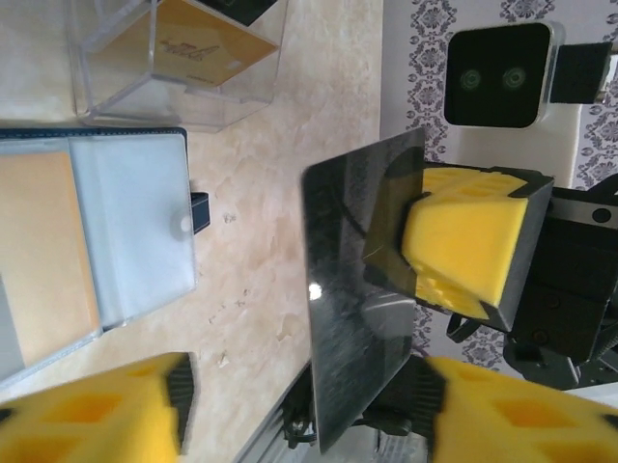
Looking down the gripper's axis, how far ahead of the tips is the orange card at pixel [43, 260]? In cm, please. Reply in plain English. 6.6 cm more.
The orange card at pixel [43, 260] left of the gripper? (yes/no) Yes
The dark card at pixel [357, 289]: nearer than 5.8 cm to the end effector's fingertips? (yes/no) Yes
